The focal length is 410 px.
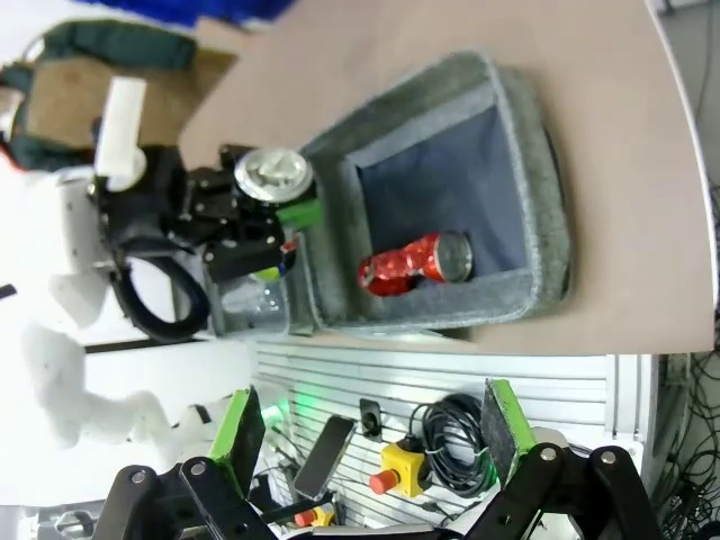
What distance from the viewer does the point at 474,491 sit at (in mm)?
543

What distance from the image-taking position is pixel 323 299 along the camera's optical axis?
0.486 m

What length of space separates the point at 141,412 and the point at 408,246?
0.730m

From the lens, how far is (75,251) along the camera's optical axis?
27.4cm

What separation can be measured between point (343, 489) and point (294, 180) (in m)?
0.792

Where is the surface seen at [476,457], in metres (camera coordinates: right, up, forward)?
(0.170, -0.264, 0.549)

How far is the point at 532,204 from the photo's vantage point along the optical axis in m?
0.266

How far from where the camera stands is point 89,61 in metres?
0.989

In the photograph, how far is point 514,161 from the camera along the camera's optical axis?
26.8 centimetres

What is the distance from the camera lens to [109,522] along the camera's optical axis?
75 millimetres

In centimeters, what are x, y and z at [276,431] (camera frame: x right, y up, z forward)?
(-21.8, -39.6, 99.4)

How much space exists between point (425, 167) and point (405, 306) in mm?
158

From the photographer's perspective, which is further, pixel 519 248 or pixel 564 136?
pixel 519 248

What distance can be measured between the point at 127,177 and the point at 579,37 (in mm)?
390

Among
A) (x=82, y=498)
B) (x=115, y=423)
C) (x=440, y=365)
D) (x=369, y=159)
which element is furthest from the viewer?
(x=82, y=498)

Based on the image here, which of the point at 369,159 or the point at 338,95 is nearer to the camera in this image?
the point at 369,159

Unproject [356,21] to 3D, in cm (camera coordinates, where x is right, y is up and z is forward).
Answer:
(-0.7, 36.0, 49.9)

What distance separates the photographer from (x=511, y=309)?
291 millimetres

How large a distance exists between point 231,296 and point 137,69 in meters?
0.939

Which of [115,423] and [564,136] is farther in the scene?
[115,423]

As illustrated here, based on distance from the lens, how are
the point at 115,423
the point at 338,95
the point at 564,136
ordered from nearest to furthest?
1. the point at 564,136
2. the point at 338,95
3. the point at 115,423

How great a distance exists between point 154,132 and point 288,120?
2.668 feet

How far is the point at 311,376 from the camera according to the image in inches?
35.95
